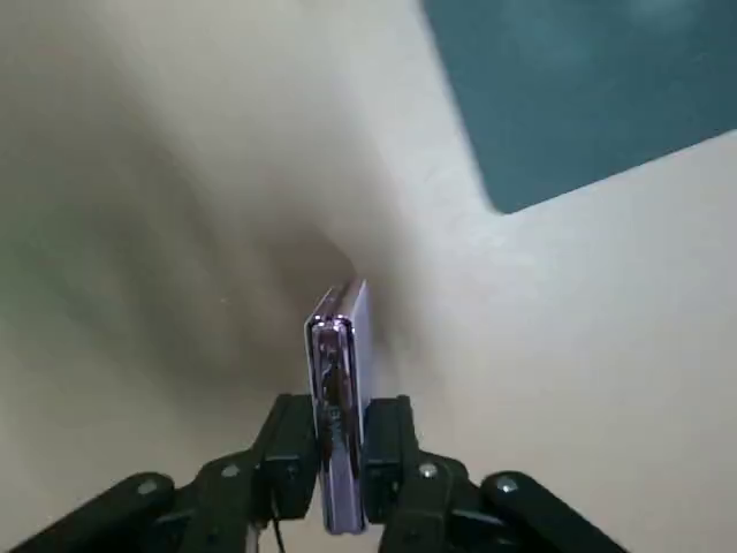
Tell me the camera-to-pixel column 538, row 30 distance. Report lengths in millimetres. 215mm
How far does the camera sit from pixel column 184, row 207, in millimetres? 240mm
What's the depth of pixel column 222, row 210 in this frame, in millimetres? 240mm
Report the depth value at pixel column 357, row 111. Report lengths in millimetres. 227mm
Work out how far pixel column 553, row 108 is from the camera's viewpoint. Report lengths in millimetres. 221mm
